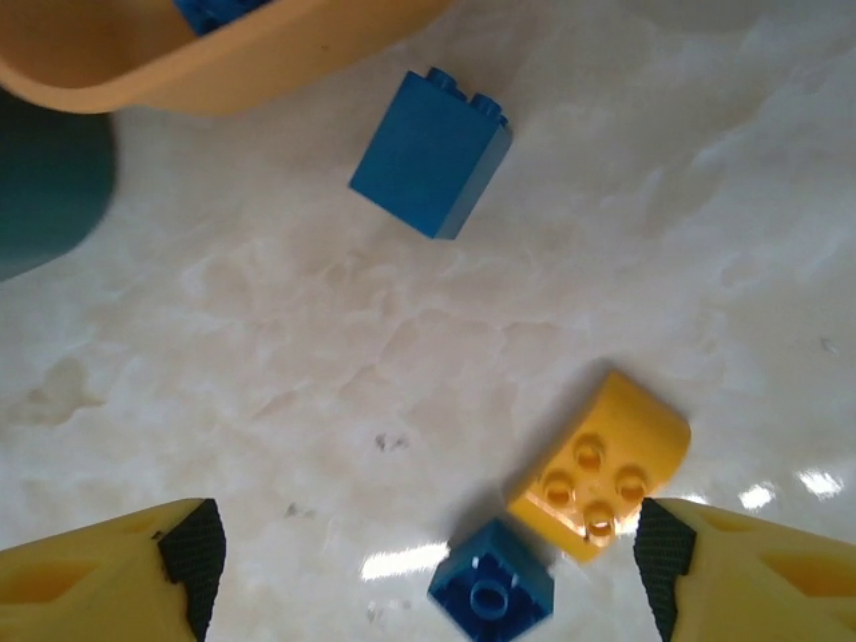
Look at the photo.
Seen from the camera, is the motion right or left when the hand shifts sideways from where the yellow brick near (599,463) is to where the big blue brick near (431,150) is?
Answer: left
Which side of the big blue brick near (431,150), right or left in the camera view, faces away from the yellow brick near (599,463)?
Answer: left
